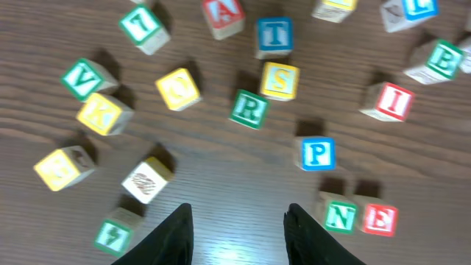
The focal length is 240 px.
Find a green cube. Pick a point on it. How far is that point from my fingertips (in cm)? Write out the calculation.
Where the fingertips would meet: at (234, 217), depth ~ 9.5 cm
Green cube: at (249, 111), depth ~ 22.2 cm
Ahead = object depth - fingertip depth = 22.2 - 9.5 = 12.7 cm
Right of the fingertips ~ 1.2 cm
Down from the fingertips ~ -5.3 cm
Distance = sqrt(ahead**2 + right**2 + down**2) = sqrt(12.7**2 + 1.2**2 + (-5.3)**2) = 13.8 cm
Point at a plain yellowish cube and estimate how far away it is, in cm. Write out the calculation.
Position in the image: (66, 166)
Edges: (53, 151), (76, 182)
Span in pixels = sqrt((76 - 53)**2 + (182 - 151)**2) = 39 px
Actual span ~ 3.5 cm
Distance = focal length * actual span / span in pixels = 240 * 3.5 / 39 = 21.5 cm
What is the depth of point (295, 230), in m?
0.079
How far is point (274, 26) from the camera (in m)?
0.220
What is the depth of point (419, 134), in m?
0.260
